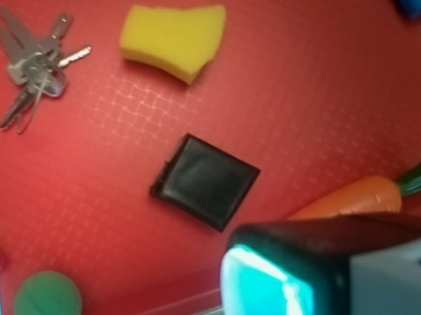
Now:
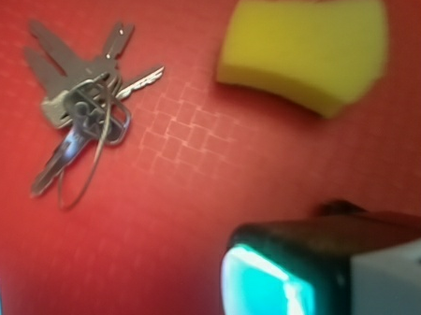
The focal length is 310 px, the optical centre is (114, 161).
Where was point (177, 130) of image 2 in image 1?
[97, 89]
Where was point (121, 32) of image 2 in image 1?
[63, 20]
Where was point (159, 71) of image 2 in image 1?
[88, 49]
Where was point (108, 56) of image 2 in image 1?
[53, 36]
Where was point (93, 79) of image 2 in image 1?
[42, 53]
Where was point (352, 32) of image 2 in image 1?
[196, 31]
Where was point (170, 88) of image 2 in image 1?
[94, 61]
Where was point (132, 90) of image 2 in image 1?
[69, 61]
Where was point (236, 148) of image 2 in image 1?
[134, 102]
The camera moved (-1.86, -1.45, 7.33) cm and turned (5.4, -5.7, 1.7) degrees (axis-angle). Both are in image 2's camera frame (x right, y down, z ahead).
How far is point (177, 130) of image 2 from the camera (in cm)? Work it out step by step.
In image 1: (97, 89)
Lens distortion: small
Corrected for the turn = (97, 89) rotated by (-5.4, 5.7, -1.7) degrees = (126, 119)
Shift in x = 126 - 177 = -51 px
Pixels from centre = 126 - 114 = 12 px
Depth = (focal length * move right - pixels from centre * move ahead) / shift = (310 * (-1.86) - 12 * 7.33) / (-51) = (-576.6 - 87.96) / (-51) = -664.56 / (-51) = 13.0 cm
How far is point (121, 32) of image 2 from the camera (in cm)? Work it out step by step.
In image 1: (63, 20)
Lens distortion: small
Corrected for the turn = (63, 20) rotated by (-5.4, 5.7, -1.7) degrees = (92, 56)
Shift in x = 92 - 121 = -29 px
Pixels from centre = 92 - 114 = -22 px
Depth = (focal length * move right - pixels from centre * move ahead) / shift = (310 * (-1.86) - (-22) * 7.33) / (-29) = (-576.6 - (-161.26)) / (-29) = -415.34 / (-29) = 14.3 cm
